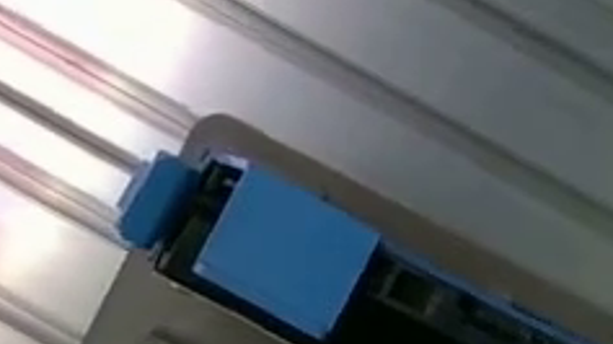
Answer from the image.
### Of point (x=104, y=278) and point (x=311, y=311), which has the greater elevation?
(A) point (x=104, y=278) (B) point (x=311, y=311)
(B)

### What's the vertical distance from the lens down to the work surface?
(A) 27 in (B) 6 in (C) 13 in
(C)

